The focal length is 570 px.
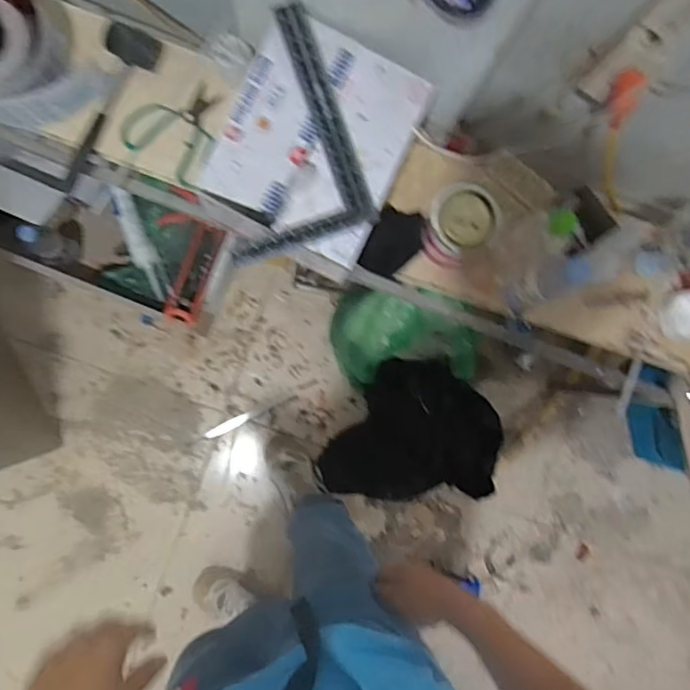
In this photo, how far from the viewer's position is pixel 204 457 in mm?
1385

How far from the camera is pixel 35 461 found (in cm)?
134.9

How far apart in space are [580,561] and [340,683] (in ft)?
3.716

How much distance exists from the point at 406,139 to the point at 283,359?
2.527 ft

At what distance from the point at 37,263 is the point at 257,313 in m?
0.497

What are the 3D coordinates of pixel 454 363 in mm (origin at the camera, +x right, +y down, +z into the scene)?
(249, 41, 1287)

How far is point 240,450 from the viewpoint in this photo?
4.588 feet

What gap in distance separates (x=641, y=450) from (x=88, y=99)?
140.8 centimetres

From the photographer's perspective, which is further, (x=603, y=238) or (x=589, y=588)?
(x=589, y=588)

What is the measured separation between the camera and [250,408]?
4.581 feet

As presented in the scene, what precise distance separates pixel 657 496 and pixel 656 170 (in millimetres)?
839

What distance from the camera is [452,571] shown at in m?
1.400

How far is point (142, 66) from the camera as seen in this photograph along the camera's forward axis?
853 millimetres

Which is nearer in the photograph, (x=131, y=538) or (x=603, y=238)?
(x=603, y=238)

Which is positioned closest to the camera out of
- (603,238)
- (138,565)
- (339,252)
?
(339,252)

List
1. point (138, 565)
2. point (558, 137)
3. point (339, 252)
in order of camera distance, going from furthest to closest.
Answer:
point (138, 565)
point (558, 137)
point (339, 252)

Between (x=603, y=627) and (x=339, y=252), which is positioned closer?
(x=339, y=252)

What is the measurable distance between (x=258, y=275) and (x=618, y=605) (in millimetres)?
1223

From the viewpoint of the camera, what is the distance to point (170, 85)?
0.878m

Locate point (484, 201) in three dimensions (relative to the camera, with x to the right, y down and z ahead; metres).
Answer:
(0.196, -0.202, 0.798)

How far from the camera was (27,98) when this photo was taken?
0.814 m

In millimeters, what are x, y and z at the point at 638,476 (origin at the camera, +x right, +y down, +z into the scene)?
(746, 333, 1438)

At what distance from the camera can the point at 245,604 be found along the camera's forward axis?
4.224 feet
